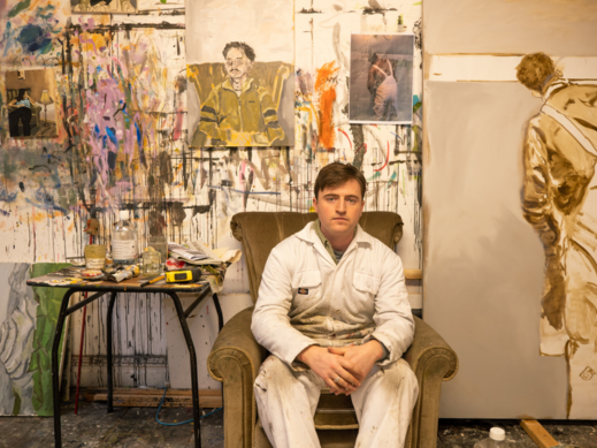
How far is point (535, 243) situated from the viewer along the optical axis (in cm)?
203

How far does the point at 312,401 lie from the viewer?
140 cm

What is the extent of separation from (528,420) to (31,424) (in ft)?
8.11

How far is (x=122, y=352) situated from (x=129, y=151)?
1.13 metres

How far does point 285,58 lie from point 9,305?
1.99m

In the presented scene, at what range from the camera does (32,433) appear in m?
2.03

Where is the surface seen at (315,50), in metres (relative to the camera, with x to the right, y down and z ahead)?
(0.09, -0.91, 2.19)

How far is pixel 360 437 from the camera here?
1284 millimetres

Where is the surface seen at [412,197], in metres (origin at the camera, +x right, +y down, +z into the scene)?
(0.62, -0.14, 2.24)

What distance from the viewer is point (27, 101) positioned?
7.60 feet

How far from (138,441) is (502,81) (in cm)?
244

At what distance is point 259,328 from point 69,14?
1991mm

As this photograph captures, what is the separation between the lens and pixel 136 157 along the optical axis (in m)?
2.30

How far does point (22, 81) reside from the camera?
2.31m

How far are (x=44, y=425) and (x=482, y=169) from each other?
251cm

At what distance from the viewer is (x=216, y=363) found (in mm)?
1399

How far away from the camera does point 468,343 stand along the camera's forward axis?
206 cm

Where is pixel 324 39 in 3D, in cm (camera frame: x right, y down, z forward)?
(14, -96, 219)
